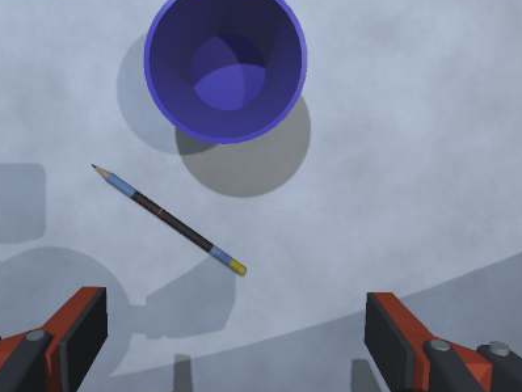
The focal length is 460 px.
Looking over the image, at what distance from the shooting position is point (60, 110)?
0.33m

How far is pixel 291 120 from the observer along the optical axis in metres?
0.34

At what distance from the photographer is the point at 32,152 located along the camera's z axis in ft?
1.10

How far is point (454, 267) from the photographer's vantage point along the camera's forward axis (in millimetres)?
375

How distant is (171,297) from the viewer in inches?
14.47

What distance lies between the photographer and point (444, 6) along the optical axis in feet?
1.09

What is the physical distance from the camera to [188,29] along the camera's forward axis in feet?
0.91

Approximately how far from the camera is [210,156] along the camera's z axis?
0.34 meters

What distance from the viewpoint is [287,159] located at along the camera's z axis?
13.76 inches
